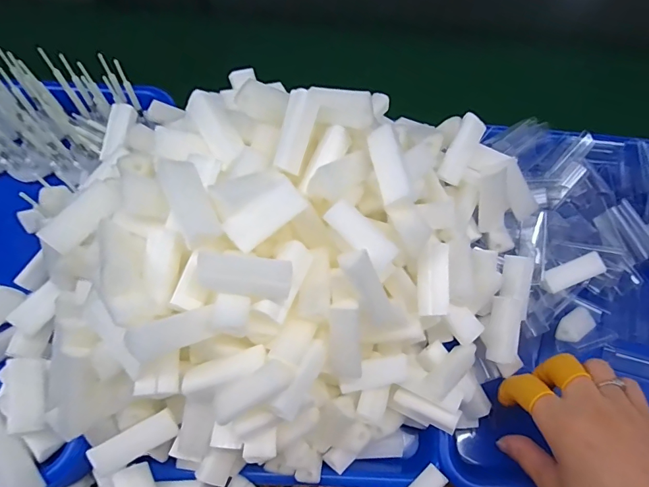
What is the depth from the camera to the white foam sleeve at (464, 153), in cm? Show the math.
Edge pixels: (477, 117), (445, 182)
Physical span across the line of sight ≈ 5.2 cm
Span in the image = √((477 − 445)² + (182 − 117)²) = 72 px
Focal length ≈ 420 px
Distance = focal length × physical span ÷ span in the image = 420 × 5.2 ÷ 72 = 30.3 cm
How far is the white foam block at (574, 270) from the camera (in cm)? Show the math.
Edge pixels: (543, 285), (602, 260)
Physical span across the line of sight ≈ 5.0 cm
Span in the image = √((602 − 543)² + (285 − 260)²) = 64 px
Distance = focal length × physical span ÷ span in the image = 420 × 5.0 ÷ 64 = 32.8 cm
